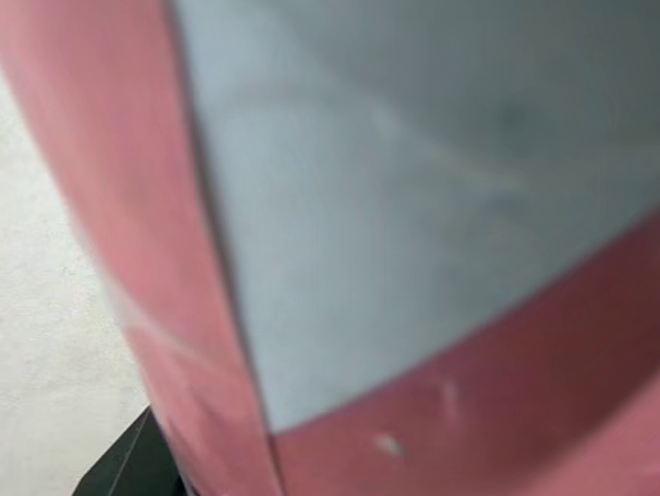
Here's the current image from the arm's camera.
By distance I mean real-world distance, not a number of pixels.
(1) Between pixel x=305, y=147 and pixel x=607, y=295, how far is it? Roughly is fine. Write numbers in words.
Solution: Three centimetres
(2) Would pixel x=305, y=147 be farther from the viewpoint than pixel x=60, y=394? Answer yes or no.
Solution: No
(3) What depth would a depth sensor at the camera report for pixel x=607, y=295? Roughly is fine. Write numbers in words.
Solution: Five centimetres
